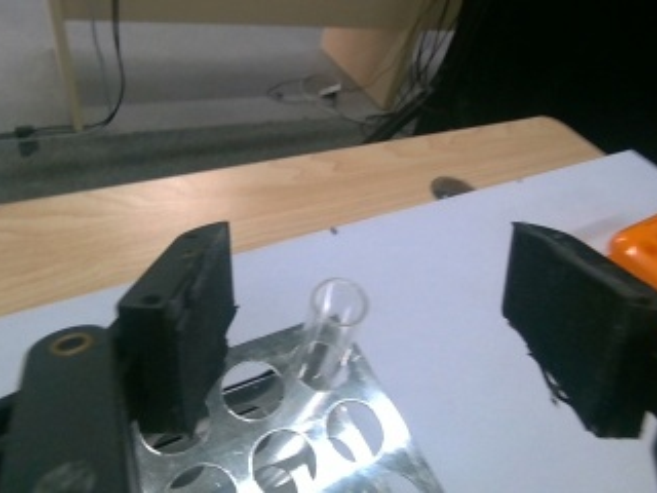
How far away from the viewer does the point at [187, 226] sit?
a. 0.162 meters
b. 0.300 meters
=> b
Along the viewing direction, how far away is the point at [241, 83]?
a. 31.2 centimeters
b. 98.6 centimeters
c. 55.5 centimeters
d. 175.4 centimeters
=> d
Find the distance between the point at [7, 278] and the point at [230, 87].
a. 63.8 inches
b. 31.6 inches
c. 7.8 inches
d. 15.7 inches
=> a
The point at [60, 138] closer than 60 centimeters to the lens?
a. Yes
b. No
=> b
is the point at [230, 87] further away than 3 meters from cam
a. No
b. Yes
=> a
